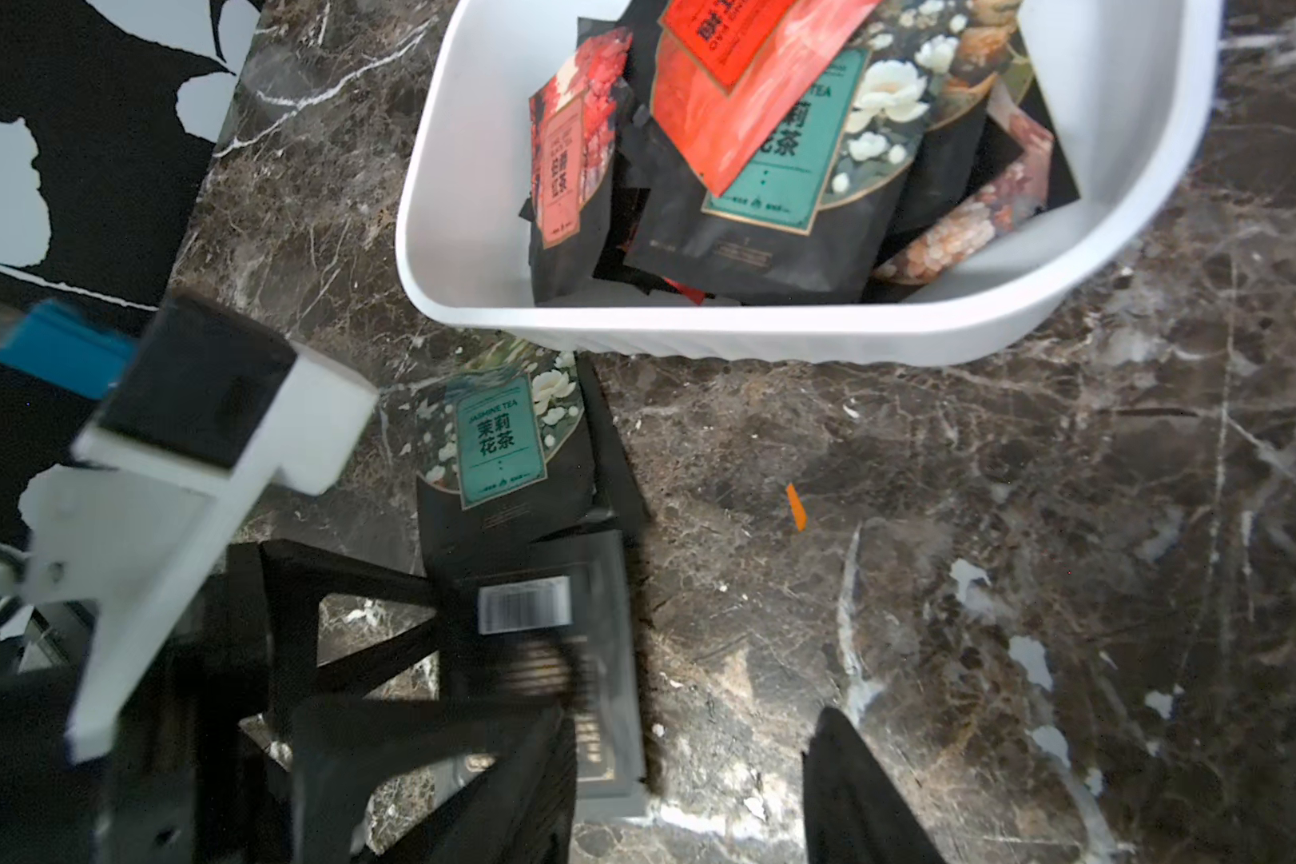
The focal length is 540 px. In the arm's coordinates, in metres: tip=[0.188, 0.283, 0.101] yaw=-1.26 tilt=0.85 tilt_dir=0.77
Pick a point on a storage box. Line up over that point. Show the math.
Storage box: pixel (1123, 5)
Spot straight below the gripper: (812, 664)
Error right in the image ≈ 0.104 m
Error up in the image ≈ 0.166 m
Image right, in the arm's axes = (cos(yaw), sin(yaw)) = (cos(-1.26), sin(-1.26)) = (0.306, -0.952)
Image up, in the arm's axes = (-sin(yaw), cos(yaw)) = (0.952, 0.306)
Move = error right · image right + error up · image up = 0.104 · (0.306, -0.952) + 0.166 · (0.952, 0.306) = (0.190, -0.048) m
Goal = tip + move = (0.188, 0.283) + (0.190, -0.048) = (0.378, 0.235) m
Distance to move = √(0.190² + (-0.048)²) = 0.196 m
Lined up before the move (within 0.02 m)? 0.196 ≥ 0.02, so no
